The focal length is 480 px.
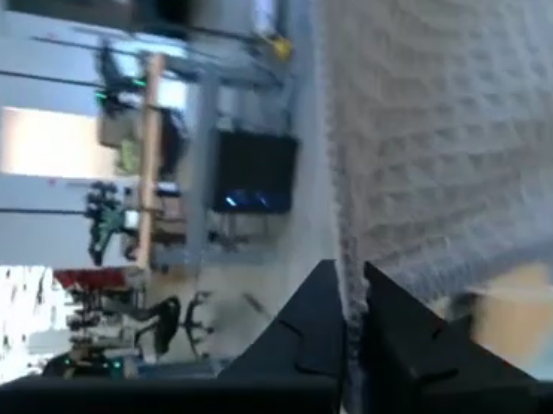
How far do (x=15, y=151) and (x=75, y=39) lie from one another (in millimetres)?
802

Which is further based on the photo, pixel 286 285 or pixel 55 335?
pixel 55 335

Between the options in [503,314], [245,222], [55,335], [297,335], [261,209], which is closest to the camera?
[297,335]

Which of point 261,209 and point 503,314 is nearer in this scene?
point 503,314

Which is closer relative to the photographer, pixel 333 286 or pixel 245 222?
pixel 333 286

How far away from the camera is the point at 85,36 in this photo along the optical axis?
311.1 centimetres

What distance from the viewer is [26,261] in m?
3.305

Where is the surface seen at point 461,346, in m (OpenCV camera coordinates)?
(0.025, 0.019, 0.064)

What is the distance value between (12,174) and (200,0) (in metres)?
2.100

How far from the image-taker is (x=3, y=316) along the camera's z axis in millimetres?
3846

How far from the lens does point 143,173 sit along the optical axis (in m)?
2.783

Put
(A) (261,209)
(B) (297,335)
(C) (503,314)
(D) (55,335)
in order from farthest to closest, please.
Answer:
(D) (55,335)
(A) (261,209)
(C) (503,314)
(B) (297,335)

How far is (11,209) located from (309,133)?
6.571ft

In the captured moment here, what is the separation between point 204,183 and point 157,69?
0.706 meters

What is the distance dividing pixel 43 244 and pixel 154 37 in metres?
1.556

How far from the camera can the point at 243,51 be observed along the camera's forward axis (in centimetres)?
336.0

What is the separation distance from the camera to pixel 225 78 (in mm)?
3040

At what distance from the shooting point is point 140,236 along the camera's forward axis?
279.3 centimetres

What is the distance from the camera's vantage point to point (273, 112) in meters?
3.141

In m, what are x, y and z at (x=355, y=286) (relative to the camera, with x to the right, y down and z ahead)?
(0.015, 0.014, 0.088)

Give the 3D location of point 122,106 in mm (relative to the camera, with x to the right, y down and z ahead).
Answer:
(-963, -637, 3091)

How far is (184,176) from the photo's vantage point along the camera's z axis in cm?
307.1

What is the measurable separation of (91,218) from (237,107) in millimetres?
1223
